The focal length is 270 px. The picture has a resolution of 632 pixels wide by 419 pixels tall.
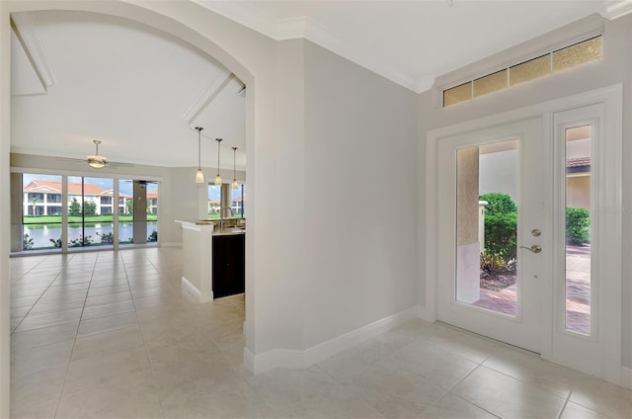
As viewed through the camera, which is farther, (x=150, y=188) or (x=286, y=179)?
(x=150, y=188)

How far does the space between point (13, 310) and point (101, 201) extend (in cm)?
624

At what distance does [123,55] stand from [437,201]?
12.3 ft

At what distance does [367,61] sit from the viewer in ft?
8.86

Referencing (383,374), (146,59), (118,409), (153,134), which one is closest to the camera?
(118,409)

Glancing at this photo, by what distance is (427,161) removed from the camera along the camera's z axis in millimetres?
3223

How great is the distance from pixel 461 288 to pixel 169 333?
127 inches

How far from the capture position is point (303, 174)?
2.26 metres

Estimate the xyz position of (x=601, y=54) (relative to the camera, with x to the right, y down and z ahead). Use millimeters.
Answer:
(2265, -1224, 2121)

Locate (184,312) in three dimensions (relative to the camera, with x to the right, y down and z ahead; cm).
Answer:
(-169, 132, 342)

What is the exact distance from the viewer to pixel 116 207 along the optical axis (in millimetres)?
8703

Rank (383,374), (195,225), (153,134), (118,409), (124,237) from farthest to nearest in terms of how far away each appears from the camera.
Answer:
(124,237)
(153,134)
(195,225)
(383,374)
(118,409)

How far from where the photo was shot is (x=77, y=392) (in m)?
1.93

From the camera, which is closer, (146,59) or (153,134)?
(146,59)

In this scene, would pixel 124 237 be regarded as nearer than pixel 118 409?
No

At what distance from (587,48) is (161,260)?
26.9ft

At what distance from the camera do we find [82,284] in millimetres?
4688

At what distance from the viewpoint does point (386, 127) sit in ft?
9.62

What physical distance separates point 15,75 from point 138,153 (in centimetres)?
506

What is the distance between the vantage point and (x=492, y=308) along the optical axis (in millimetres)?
2754

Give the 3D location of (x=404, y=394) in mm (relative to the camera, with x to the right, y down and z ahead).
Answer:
(634, 1327, 1919)

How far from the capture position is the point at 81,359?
7.74 ft

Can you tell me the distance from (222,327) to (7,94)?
2.57m
